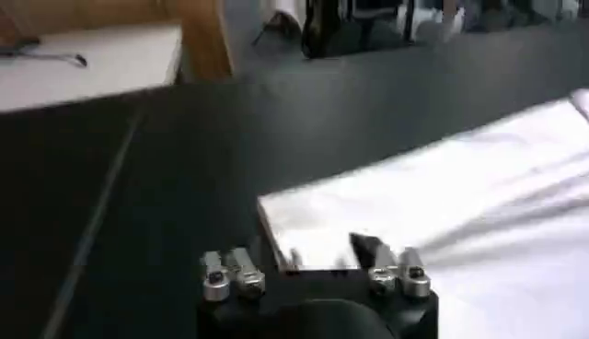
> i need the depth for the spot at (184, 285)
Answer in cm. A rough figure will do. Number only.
27
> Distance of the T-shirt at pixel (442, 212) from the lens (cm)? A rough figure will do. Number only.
27
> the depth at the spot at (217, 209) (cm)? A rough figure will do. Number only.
33
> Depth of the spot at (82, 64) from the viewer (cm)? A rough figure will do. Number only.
76
